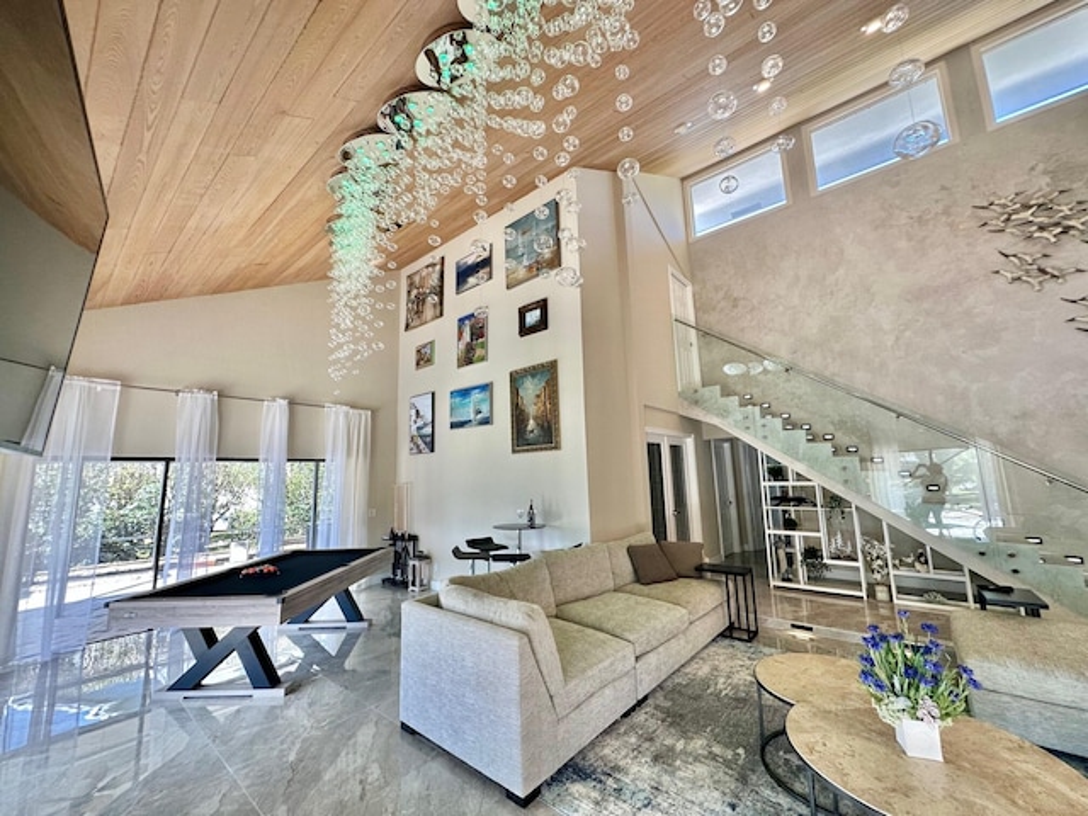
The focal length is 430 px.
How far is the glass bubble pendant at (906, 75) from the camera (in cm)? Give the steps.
Endpoints: (889, 86), (922, 60)
Physical size ≈ 24.0 cm
Size in pixels = √((922 − 889)² + (86 − 60)²) = 42 px
Depth = focal length × physical size / size in pixels = 430 × 24.0 / 42 = 245.7 cm
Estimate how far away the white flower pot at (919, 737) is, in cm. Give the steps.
Endpoints: (896, 738), (941, 738)
Physical size ≈ 18.5 cm
Size in pixels = 941 − 896 = 45 px
Depth = focal length × physical size / size in pixels = 430 × 18.5 / 45 = 176.8 cm
